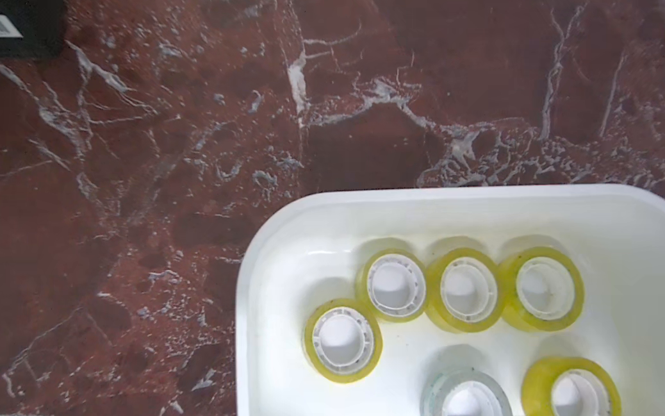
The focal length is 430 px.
Q1. Compared to the spot at x=202, y=311, how much farther from the lens is the spot at x=304, y=4? Answer in millimetres.
A1. Approximately 68 millimetres.

Q2. Compared to the spot at x=310, y=396, how much farther from the lens is the spot at x=480, y=143? Answer in millimetres.
A2. Approximately 69 millimetres.

Q3. Measure how far the spot at x=310, y=396 and the spot at x=202, y=311 are from each other. Answer in millimetres.
A3. 83 millimetres

